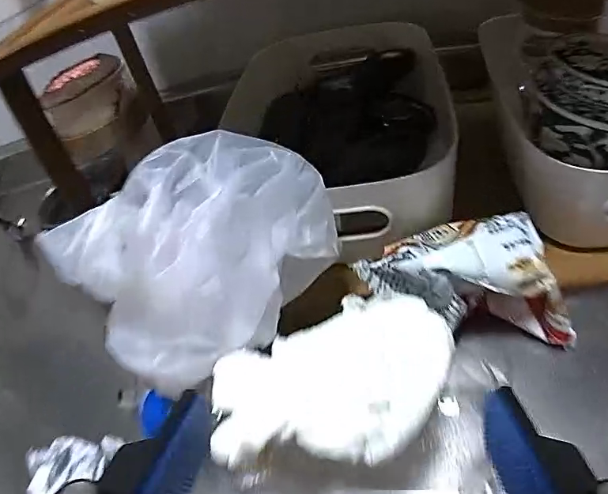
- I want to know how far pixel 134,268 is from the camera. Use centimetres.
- ~15.7 cm
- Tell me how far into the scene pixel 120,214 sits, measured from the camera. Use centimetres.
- ~15.5 cm
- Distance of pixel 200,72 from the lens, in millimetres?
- ~421 mm
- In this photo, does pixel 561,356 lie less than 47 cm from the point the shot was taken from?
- yes
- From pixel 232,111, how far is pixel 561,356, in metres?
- ~0.253 m
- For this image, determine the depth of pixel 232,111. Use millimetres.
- ~320 mm
